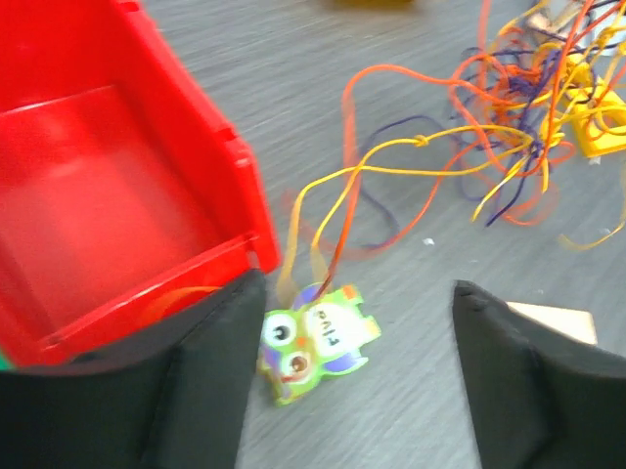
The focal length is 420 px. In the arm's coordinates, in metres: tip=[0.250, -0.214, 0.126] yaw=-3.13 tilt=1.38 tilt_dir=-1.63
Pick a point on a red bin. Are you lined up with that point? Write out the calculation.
Red bin: at (111, 212)
Where the gripper would land if it went straight down: (304, 350)
Offset right in the picture ≈ -0.115 m
Offset up in the picture ≈ 0.073 m
Picture right, in the arm's axes = (cos(yaw), sin(yaw)) = (cos(-3.13), sin(-3.13)) = (-1.000, -0.012)
Picture up, in the arm's axes = (-sin(yaw), cos(yaw)) = (0.012, -1.000)
Move = offset right · picture right + offset up · picture up = -0.115 · (-1.000, -0.012) + 0.073 · (0.012, -1.000) = (0.116, -0.072) m
Target = tip + move = (0.250, -0.214) + (0.116, -0.072) = (0.366, -0.286) m
Length of the move = √(0.116² + (-0.072)²) = 0.137 m
Lined up (within 0.02 m)? 0.137 ≥ 0.02, so no
